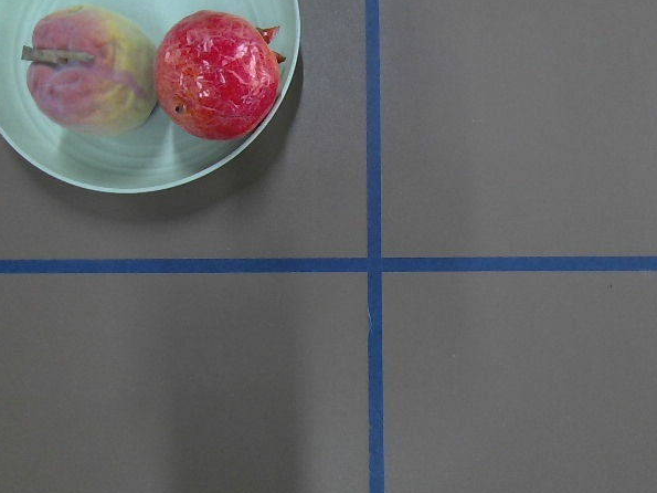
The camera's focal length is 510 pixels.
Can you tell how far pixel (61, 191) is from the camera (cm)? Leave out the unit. 36.7
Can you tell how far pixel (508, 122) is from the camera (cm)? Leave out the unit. 36.5
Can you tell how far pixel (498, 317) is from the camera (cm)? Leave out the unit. 35.5
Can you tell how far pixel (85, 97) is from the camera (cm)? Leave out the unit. 29.4
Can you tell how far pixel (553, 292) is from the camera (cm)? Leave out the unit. 35.6
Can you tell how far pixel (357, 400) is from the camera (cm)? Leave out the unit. 35.3
